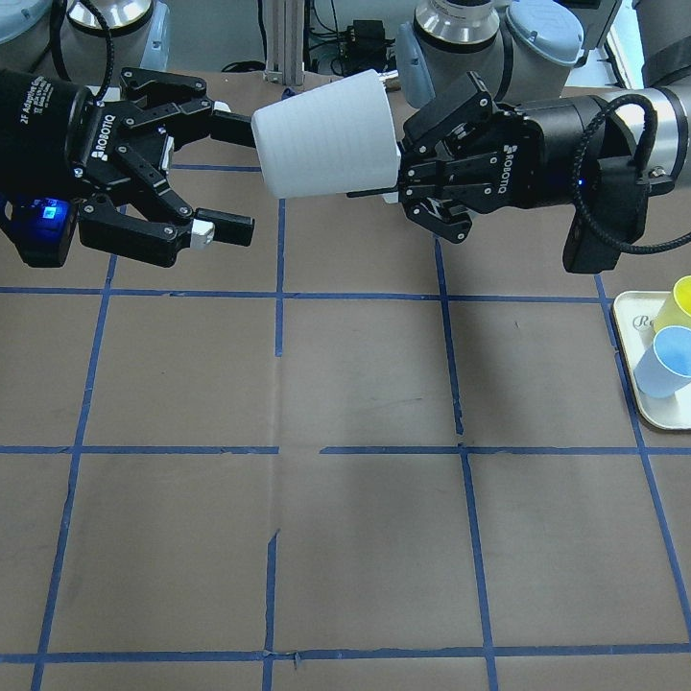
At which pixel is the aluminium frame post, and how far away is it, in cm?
(285, 64), 116.0 cm
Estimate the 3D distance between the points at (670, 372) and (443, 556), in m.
0.37
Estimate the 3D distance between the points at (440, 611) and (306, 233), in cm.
56.9
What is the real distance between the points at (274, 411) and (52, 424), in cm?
28.3
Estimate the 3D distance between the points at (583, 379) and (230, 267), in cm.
53.0
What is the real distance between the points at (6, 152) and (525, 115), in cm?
33.3
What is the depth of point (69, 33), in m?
0.90
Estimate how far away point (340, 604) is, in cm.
76.4
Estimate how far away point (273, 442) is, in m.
0.86
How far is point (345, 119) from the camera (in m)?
0.42
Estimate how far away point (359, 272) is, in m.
1.00
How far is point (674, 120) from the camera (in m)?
0.46
